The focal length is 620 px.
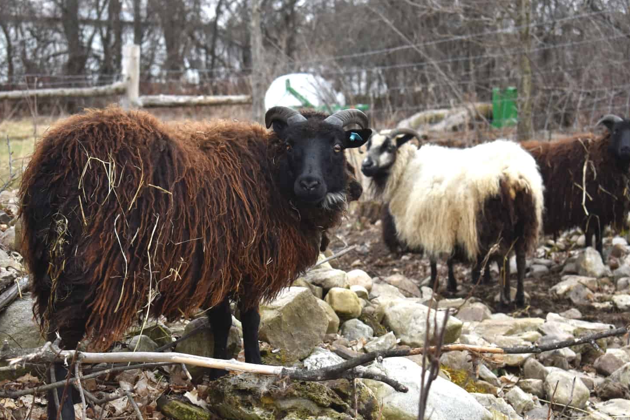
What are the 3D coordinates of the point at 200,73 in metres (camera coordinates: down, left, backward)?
(-5.35, 4.51, -24.64)

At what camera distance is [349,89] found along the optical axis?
49.6ft

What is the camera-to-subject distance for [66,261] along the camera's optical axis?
353 cm

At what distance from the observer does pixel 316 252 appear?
15.3 ft

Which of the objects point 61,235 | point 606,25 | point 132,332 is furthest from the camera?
point 606,25

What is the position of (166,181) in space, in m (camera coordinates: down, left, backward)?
(-0.17, 0.93, -3.90)

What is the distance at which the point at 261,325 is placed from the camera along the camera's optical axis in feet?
15.8

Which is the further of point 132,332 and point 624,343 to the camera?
point 624,343

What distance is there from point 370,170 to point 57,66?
18.5 metres

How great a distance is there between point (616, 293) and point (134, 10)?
23829 mm

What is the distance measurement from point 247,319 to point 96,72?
23.0 metres

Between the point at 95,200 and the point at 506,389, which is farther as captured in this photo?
the point at 506,389

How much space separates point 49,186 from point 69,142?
0.29 metres

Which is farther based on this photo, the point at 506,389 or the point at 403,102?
the point at 403,102

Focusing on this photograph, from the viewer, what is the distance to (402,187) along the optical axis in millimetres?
9302

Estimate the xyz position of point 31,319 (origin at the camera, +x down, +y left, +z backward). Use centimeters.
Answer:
(75, 193, -426)

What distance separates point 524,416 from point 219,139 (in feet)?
10.3

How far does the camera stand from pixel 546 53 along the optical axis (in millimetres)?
14448

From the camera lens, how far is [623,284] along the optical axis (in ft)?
27.0

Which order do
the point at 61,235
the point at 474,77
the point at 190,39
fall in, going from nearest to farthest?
the point at 61,235, the point at 474,77, the point at 190,39

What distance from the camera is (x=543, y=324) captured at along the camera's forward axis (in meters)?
6.51

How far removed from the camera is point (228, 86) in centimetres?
1748

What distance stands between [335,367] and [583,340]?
1.19 metres
